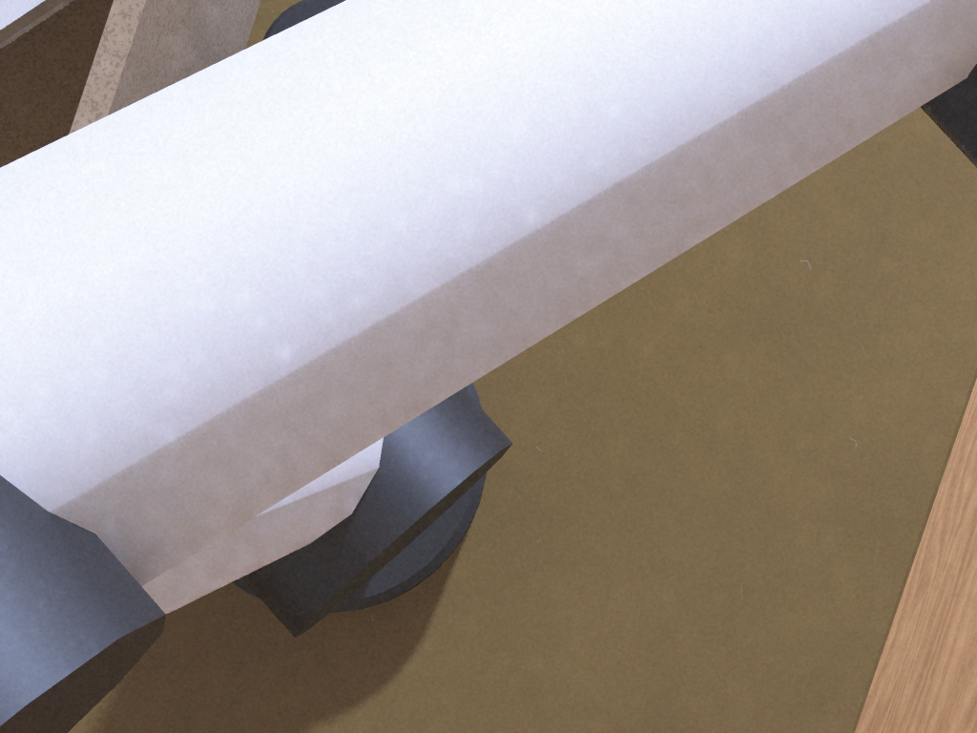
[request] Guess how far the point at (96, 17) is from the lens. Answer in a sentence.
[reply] Relative to the camera, the point at (96, 17) sits at a depth of 99.8 cm.
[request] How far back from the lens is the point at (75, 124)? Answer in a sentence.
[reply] The estimated depth of the point at (75, 124) from the camera is 77.1 cm.
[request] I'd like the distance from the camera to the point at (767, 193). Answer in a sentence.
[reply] The z-distance from the camera to the point at (767, 193) is 48.4 cm.
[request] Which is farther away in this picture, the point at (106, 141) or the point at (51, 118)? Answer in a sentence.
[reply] Of the point at (106, 141) and the point at (51, 118), the one with the larger depth is the point at (51, 118).
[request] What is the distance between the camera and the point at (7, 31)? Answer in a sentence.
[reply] From where the picture was taken, the point at (7, 31) is about 92.6 cm away.
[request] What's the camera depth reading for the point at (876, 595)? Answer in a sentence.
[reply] Measured from the camera, the point at (876, 595) is 97.4 cm away.
